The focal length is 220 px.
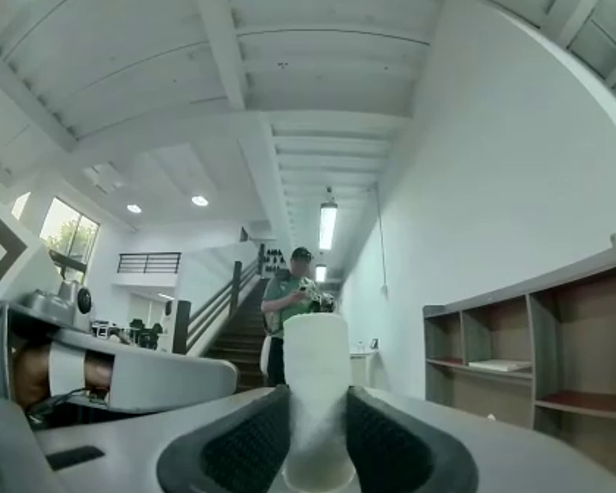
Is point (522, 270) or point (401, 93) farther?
point (401, 93)

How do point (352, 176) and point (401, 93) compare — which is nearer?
point (401, 93)

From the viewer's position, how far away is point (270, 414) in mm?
82

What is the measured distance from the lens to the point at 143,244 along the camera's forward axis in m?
5.756

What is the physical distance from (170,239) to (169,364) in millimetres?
6815

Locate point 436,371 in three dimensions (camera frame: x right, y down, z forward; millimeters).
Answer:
(613, 582, 851)

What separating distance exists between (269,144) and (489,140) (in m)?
1.620

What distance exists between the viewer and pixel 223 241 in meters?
5.672

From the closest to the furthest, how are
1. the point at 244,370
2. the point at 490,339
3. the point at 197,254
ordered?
the point at 490,339 < the point at 244,370 < the point at 197,254

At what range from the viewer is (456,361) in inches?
28.05

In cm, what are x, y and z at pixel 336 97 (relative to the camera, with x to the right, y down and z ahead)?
(20.7, -114.7, 156.7)

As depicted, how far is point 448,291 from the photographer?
3.271ft

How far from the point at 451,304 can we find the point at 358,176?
186.8 cm

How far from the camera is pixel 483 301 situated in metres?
0.583

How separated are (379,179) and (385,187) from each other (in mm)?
255

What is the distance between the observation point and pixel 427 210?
1276mm

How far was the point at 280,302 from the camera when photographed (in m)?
1.625

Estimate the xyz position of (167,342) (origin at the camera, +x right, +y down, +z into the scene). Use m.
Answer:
(-2.010, 1.301, 2.668)

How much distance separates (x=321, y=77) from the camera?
4.779 ft

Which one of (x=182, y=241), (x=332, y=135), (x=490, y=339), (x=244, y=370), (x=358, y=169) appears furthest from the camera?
(x=182, y=241)

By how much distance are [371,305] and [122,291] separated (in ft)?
24.138

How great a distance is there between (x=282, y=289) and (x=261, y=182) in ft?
3.814

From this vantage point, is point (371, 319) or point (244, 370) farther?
point (244, 370)
